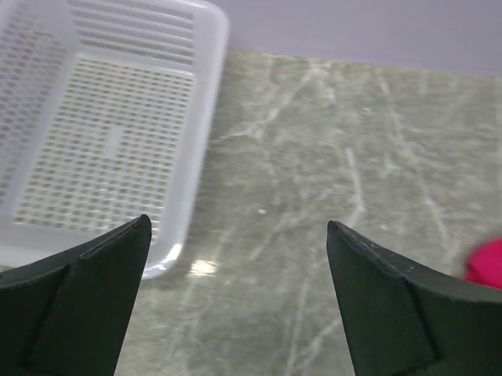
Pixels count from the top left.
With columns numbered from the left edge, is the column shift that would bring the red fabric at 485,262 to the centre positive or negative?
Negative

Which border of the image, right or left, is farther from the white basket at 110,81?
Right

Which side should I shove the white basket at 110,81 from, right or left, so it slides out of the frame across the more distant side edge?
Left

